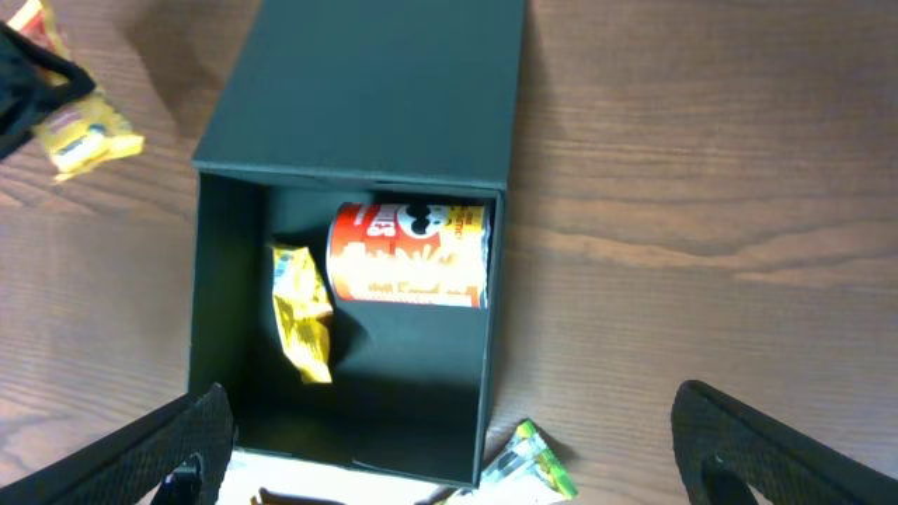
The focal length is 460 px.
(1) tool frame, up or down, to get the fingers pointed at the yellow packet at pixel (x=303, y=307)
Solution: down
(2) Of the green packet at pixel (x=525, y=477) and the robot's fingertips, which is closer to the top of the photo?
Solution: the robot's fingertips
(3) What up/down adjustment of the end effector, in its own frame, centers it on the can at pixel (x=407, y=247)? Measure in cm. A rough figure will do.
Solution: down by 4
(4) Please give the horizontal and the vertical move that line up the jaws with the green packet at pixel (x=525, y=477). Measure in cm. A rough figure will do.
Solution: right by 6 and down by 21
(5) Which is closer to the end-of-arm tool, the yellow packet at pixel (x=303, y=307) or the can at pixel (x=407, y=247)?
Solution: can
